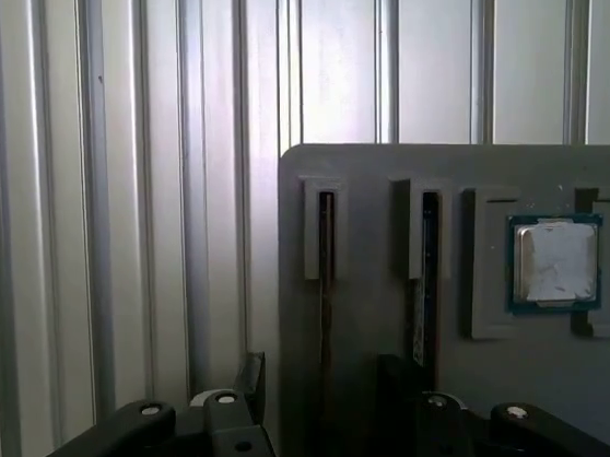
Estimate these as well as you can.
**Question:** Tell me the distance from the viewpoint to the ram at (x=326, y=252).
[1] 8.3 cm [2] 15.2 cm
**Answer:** [2]

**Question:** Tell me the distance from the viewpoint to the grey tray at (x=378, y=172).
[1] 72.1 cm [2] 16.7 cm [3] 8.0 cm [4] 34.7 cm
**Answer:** [2]

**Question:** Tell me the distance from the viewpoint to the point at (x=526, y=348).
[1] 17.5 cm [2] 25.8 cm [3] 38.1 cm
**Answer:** [1]

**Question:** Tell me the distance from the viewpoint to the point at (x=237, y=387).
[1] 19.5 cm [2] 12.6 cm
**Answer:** [2]

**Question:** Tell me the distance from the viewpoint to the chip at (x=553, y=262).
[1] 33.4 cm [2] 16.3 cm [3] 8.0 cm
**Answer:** [2]

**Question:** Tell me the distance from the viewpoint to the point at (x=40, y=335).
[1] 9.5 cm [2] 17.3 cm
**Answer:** [2]

